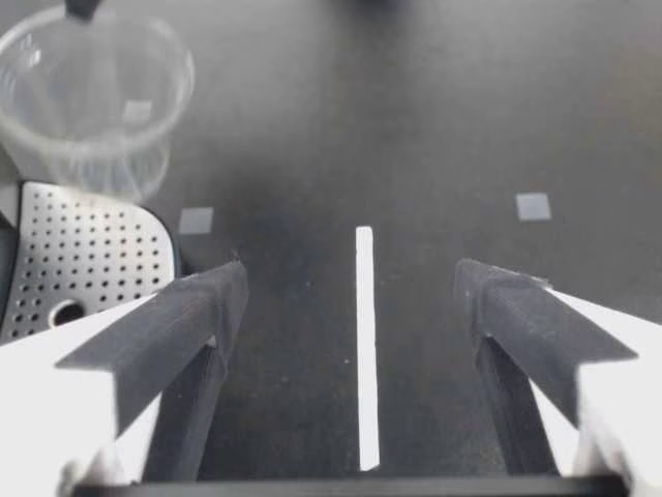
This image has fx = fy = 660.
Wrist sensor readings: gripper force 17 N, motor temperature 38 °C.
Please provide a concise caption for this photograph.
A gripper's two jaws are open above a dark surface beside a coffee-machine-like drip tray and a clear cup.
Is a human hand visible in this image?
No, there is no human hand visible in the image.
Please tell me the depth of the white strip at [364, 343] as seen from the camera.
Roughly 37.5 centimetres.
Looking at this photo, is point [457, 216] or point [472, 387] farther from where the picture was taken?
Point [457, 216].
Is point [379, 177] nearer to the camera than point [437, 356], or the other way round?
Point [437, 356].
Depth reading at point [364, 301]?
Roughly 38.8 centimetres.
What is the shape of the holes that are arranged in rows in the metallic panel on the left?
Round
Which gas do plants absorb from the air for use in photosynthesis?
Plants absorb carbon dioxide for use in photosynthesis.
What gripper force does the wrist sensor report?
The reported gripper force is 17 N.
